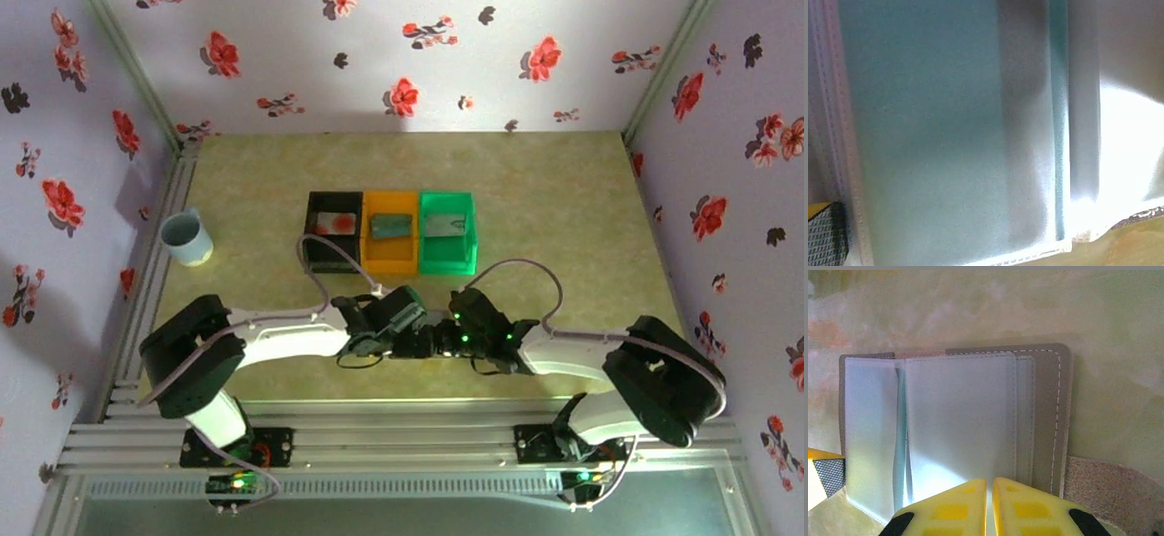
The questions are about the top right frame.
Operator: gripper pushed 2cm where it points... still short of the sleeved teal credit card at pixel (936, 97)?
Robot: no
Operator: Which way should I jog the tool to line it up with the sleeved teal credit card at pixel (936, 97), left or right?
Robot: left
